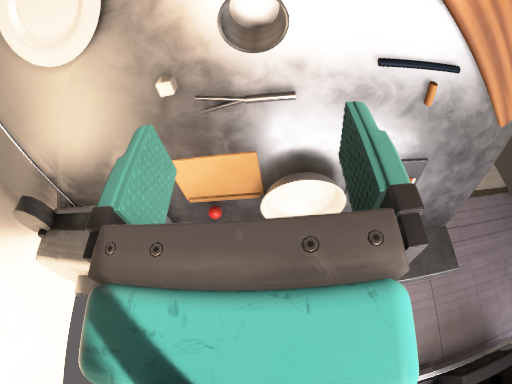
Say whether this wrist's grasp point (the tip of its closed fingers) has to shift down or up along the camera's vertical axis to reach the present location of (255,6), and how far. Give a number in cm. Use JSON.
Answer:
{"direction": "up", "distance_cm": 24.0}

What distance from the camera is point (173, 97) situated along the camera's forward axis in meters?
0.436

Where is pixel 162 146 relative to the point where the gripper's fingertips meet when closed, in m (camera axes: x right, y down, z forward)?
(-0.047, 0.003, 0.000)

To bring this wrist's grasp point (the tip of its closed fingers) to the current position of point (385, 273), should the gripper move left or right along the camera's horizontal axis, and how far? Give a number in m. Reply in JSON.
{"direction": "right", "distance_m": 0.035}

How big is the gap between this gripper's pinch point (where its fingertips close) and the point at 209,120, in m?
0.384

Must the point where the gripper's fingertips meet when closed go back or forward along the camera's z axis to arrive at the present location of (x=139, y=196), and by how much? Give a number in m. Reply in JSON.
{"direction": "back", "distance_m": 0.024}

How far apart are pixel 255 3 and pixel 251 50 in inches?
3.90

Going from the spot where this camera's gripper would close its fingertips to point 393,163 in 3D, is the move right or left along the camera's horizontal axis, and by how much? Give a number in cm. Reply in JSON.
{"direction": "right", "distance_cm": 5.3}

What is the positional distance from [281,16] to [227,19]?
7.2cm

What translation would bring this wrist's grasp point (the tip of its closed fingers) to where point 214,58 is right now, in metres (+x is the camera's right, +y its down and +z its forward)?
(-0.065, -0.193, 0.246)

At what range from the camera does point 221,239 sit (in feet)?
0.221

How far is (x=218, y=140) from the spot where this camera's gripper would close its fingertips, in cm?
41.5

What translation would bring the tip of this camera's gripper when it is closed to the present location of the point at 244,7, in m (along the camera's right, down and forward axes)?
(-0.013, -0.240, 0.171)

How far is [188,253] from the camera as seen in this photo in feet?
0.217

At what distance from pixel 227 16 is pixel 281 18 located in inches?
2.90

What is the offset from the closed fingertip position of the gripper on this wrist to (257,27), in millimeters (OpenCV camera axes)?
(5, -220, 198)

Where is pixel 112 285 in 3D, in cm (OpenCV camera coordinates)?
(-4.3, 2.8, 6.4)

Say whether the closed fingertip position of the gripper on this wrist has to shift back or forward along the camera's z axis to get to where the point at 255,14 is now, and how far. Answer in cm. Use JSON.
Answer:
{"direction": "forward", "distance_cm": 18.0}

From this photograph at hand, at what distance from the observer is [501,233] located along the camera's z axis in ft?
5.941

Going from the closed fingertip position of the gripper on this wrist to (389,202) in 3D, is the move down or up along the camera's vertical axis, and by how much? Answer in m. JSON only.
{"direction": "down", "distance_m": 0.031}
